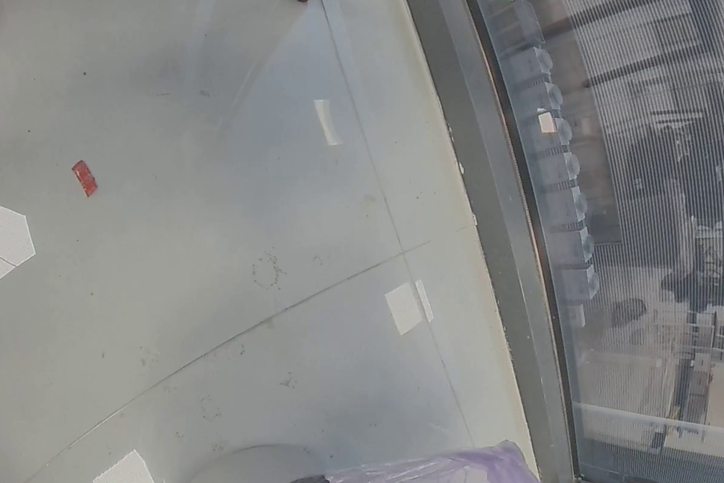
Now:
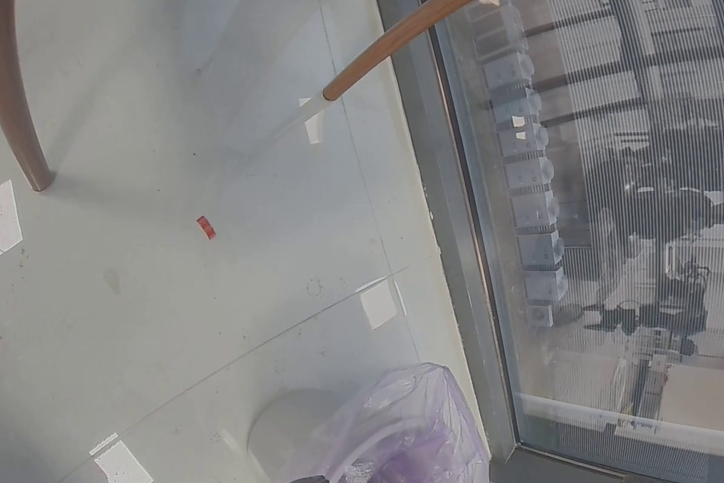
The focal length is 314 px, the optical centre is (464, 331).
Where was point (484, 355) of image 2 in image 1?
[540, 369]
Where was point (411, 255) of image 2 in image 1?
[433, 225]
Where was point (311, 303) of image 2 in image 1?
[261, 299]
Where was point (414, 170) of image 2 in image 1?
[433, 106]
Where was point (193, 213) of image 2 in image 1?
[69, 159]
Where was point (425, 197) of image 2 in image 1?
[452, 145]
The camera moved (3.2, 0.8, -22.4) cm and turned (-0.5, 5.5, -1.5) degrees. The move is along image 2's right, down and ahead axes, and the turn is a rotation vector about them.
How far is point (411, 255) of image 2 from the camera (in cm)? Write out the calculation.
In image 1: (433, 225)
Lens distortion: small
Corrected for the turn = (433, 225) rotated by (0.5, -5.5, 1.5) degrees = (405, 219)
Parallax in y = 219 − 255 = -36 px
Pixels from centre = 219 − 331 = -112 px
Depth = (focal length × move down − pixels from centre × move ahead) / parallax = (314 × 0.8 − (-112) × (-22.4)) / (-36) = (251.2 − 2508.8) / (-36) = -2257.6 / (-36) = 62.7 cm
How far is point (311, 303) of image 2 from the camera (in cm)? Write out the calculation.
In image 1: (261, 299)
Lens distortion: too large to triangulate
Depth ≈ 45.7 cm
